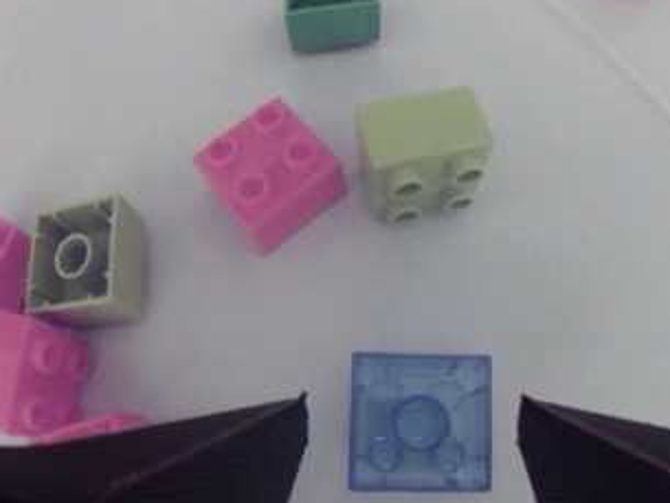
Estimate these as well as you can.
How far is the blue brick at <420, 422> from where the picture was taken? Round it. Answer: approximately 4 in
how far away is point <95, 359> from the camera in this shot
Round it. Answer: approximately 5 in
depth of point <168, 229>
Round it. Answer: approximately 6 in
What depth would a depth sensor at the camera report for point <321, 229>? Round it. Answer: approximately 6 in
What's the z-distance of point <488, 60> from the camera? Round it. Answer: approximately 7 in
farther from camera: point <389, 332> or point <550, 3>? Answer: point <550, 3>
